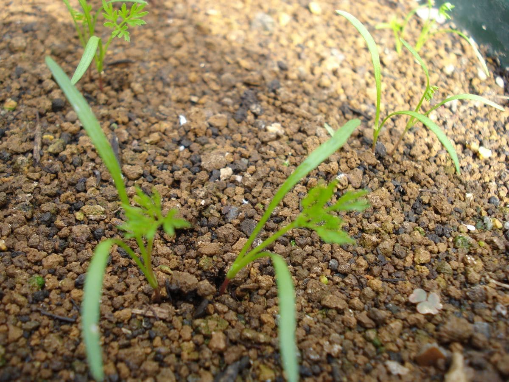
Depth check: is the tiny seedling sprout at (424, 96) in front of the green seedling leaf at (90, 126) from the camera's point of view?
no
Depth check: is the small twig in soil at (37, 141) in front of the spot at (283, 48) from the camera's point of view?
yes
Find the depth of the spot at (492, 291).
9.9 cm
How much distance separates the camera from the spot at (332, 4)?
15.8 cm
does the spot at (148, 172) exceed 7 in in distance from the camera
no
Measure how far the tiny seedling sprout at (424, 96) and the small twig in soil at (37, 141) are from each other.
7.9 cm
